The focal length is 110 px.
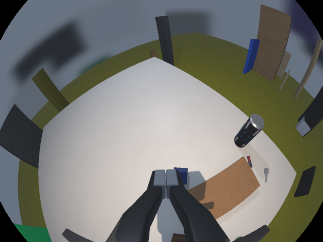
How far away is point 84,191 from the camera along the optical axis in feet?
0.993

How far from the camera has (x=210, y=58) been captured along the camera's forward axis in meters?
2.224

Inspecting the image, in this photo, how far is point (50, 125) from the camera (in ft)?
1.931

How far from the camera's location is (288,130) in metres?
0.903

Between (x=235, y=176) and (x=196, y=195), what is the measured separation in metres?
0.130

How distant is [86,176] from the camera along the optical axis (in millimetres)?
341

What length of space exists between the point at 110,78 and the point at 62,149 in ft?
1.923

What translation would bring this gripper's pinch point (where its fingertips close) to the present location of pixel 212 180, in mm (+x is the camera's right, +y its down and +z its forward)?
(138, 114, 162)

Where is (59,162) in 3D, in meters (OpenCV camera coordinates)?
(-0.536, 0.217, 0.390)

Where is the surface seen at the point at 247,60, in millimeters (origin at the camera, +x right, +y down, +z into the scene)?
(1661, -1171, 1508)

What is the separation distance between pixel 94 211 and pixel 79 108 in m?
0.615

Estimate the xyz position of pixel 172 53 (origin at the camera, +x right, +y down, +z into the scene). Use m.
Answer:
(0.155, -0.970, 1.398)

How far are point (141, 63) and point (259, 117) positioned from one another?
837 millimetres

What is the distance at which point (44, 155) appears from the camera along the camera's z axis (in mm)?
428

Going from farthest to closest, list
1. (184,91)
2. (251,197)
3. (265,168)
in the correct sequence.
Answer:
(184,91) > (265,168) > (251,197)

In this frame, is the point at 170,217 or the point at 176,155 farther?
the point at 176,155

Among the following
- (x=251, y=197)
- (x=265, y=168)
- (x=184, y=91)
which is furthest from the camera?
(x=184, y=91)

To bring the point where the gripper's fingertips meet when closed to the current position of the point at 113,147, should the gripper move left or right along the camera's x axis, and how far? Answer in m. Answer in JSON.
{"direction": "left", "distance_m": 0.193}

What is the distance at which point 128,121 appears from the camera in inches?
18.48

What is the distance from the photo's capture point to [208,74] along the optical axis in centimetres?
182.0

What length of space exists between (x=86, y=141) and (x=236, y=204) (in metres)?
0.627

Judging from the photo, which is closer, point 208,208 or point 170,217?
point 208,208

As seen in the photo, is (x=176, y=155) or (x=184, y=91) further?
(x=184, y=91)

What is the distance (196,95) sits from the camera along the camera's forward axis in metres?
0.496

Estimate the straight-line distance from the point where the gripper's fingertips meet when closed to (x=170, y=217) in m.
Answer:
0.266

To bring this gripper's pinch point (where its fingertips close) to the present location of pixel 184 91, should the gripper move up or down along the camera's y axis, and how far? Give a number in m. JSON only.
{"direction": "up", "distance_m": 0.194}

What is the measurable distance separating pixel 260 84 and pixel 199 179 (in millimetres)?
2363
